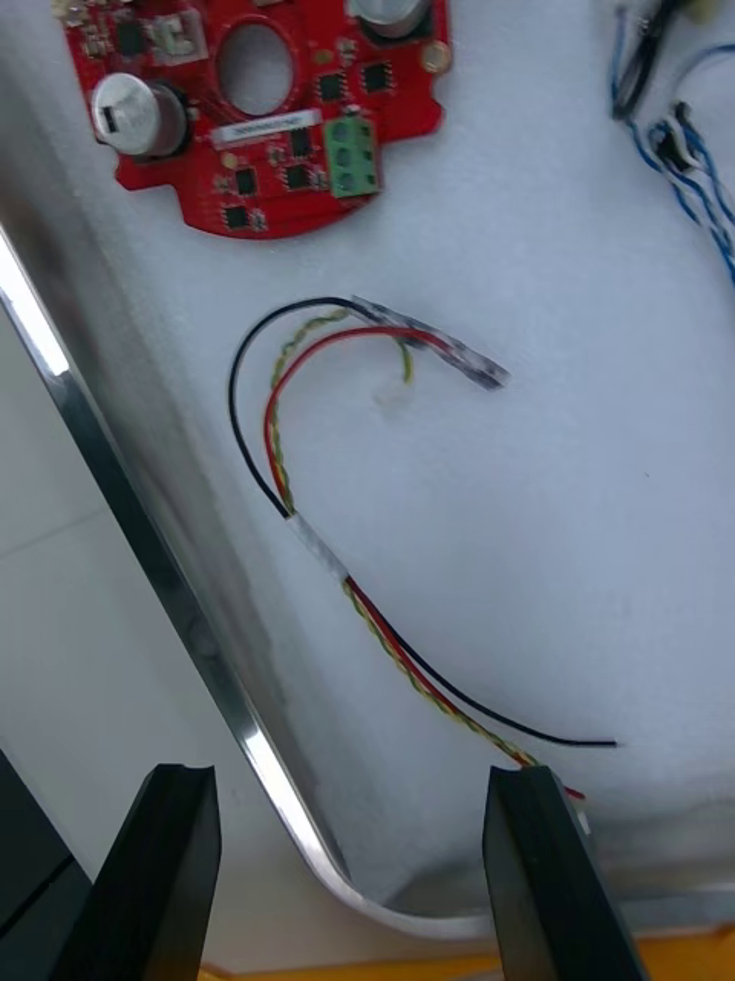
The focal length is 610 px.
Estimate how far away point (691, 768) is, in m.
0.178
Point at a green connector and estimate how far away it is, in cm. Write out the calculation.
Position in the image: (351, 147)
Edge pixels: (328, 159), (375, 153)
Size in pixels = √((375 - 328)² + (159 - 153)²) = 47 px
Actual size ≈ 1.1 cm
Depth = focal length × actual size / size in pixels = 610 × 1.1 / 47 = 14.3 cm
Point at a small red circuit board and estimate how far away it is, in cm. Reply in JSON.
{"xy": [205, 178], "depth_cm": 15.4}
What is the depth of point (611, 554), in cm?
16.5
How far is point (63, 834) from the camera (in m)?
0.268
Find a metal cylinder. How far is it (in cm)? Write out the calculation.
Position in the image: (126, 114)
Edge pixels: (93, 112), (186, 118)
Size in pixels = √((186 - 93)² + (118 - 112)²) = 93 px
Actual size ≈ 2.1 cm
Depth = focal length × actual size / size in pixels = 610 × 2.1 / 93 = 13.8 cm
